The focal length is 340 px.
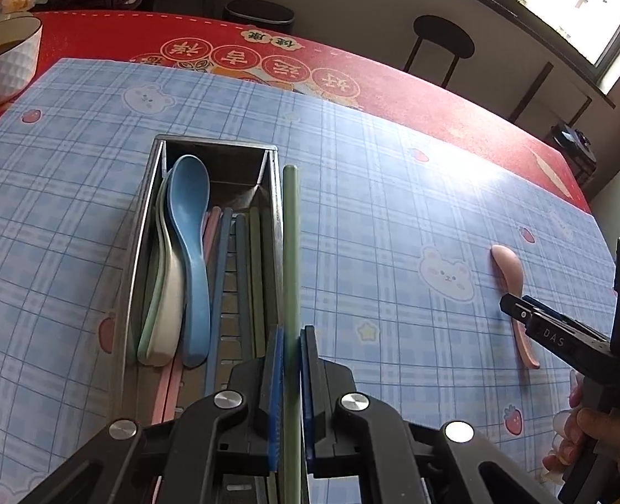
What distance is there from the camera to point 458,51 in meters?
1.012

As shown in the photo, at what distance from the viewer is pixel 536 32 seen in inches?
37.61

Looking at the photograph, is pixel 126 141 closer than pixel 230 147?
No

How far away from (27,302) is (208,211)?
6.02 inches

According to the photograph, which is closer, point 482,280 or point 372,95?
point 482,280

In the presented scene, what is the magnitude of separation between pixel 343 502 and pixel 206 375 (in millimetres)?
119

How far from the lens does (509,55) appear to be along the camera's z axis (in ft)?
3.496

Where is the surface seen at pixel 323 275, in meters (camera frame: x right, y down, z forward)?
(0.010, 0.018, 0.258)

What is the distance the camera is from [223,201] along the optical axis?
26.2cm

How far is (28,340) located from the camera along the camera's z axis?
0.524 feet

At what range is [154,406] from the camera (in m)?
0.170

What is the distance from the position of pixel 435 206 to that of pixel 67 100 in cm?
42.4

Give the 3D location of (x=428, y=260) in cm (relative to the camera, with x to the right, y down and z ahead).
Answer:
(10.9, 0.8, 30.1)

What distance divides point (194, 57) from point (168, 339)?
1.247 ft

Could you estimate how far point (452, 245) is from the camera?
1.059 feet

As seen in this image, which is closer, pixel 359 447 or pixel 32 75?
pixel 359 447

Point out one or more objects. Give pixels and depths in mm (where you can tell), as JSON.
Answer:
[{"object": "pale green chopstick", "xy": [291, 266], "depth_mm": 137}, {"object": "steel utensil tray", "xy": [137, 266], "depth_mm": 177}, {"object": "blue spoon", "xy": [191, 233], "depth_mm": 218}, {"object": "pink spoon", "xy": [514, 289], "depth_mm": 304}, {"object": "red tablecloth", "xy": [403, 72]}, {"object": "blue plaid mat", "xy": [403, 211], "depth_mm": 326}]

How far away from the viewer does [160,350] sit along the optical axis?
0.174 m
